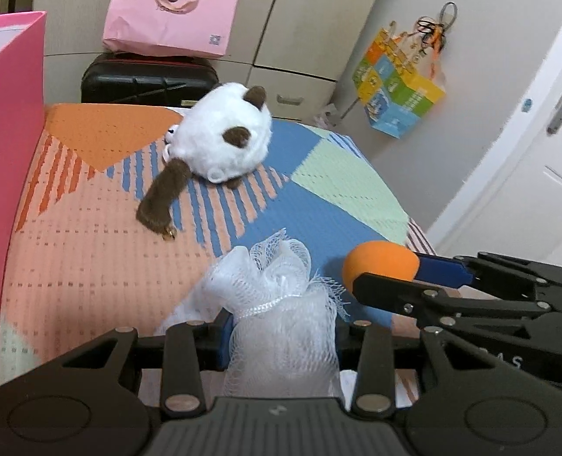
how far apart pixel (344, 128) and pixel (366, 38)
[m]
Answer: about 0.342 metres
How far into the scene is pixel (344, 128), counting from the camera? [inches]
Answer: about 43.6 inches
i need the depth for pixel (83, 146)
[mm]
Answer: about 232 millimetres
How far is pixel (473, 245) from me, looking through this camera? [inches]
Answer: about 35.0 inches
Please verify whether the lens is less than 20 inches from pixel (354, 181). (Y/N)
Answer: Y
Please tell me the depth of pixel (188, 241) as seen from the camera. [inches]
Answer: about 8.1 inches
